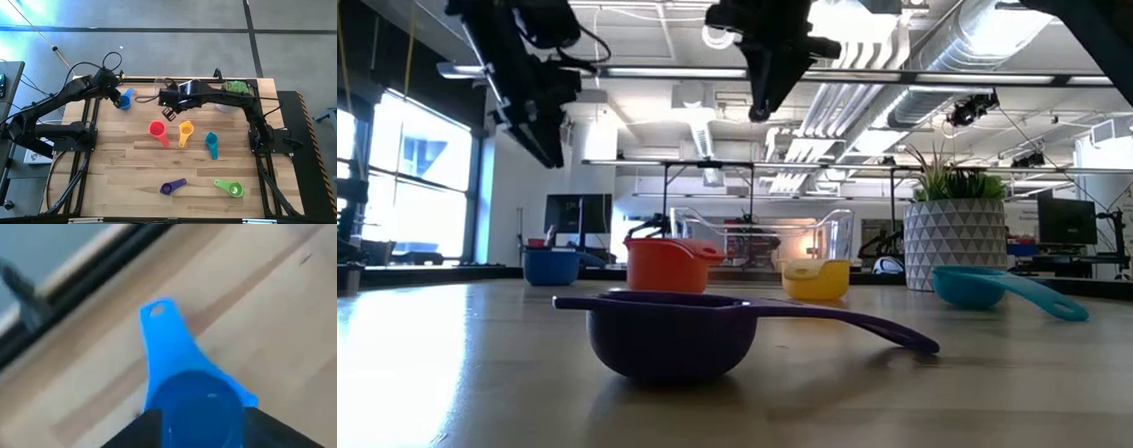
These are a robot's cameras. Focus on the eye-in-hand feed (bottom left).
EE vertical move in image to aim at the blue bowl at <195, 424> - down
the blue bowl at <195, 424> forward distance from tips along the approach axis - 119 millimetres
